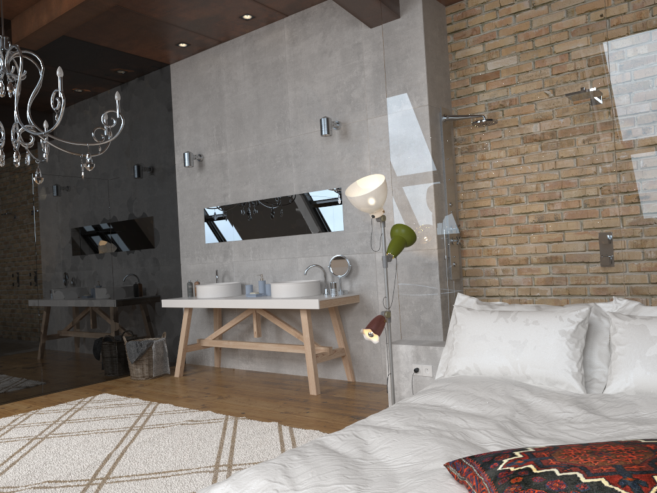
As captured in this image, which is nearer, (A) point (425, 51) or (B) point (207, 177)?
(A) point (425, 51)

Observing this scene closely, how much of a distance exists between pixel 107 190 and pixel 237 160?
52.6 inches

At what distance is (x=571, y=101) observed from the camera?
321 cm

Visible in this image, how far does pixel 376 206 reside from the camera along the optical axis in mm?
3399

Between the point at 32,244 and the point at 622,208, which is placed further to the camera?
the point at 32,244

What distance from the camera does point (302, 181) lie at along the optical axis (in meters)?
5.26

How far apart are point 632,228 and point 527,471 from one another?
2.07m

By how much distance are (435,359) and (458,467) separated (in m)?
1.92

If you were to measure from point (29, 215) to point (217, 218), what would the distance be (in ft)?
5.74

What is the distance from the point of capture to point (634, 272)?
3.03 metres

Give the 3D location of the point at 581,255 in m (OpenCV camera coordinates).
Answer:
(1.42, 0.05, 3.19)

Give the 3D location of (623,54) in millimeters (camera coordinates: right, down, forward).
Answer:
(1579, -1024, 3041)

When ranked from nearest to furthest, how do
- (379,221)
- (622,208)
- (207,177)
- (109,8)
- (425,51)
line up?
(622,208) < (379,221) < (425,51) < (109,8) < (207,177)

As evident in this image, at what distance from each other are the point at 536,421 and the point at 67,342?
4.45m

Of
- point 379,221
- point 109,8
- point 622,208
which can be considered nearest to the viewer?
point 622,208

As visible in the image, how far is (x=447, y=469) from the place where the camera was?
1.68 metres

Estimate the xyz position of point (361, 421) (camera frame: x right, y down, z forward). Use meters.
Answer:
(0.14, 0.76, 2.46)

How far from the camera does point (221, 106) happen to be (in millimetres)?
5914

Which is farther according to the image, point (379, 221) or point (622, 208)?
point (379, 221)

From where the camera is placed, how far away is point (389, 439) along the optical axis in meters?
2.09

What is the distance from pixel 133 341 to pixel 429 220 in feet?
10.8

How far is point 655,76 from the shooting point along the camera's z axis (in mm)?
2953

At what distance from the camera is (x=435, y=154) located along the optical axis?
3731 mm
